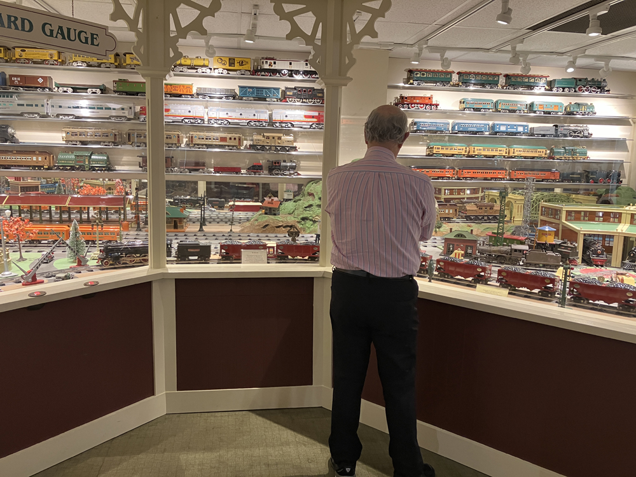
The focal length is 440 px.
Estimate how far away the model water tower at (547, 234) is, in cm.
260.7
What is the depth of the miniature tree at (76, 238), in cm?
258.4
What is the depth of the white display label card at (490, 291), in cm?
243.4
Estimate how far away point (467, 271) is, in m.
2.602
